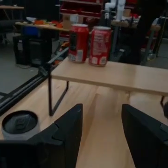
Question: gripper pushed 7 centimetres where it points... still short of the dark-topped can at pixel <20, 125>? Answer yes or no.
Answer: yes

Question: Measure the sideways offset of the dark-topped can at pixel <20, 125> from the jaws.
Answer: left by 0.12 metres

